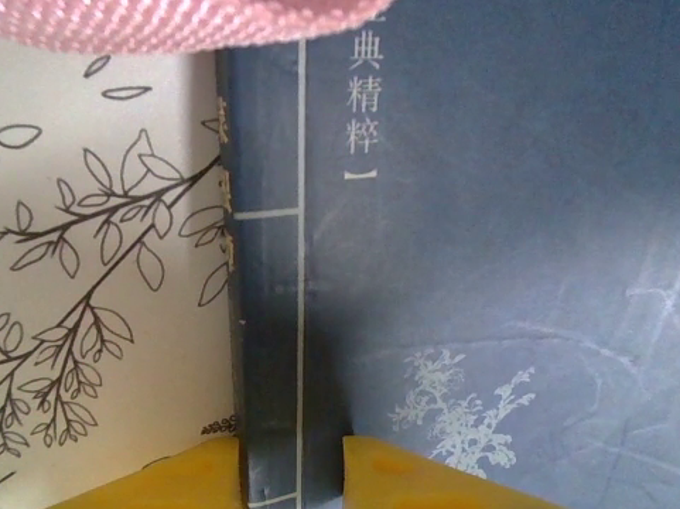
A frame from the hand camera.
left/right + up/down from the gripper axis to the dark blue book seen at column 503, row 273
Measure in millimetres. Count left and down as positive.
(-33, -33)
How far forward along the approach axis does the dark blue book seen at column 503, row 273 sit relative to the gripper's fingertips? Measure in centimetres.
0.7
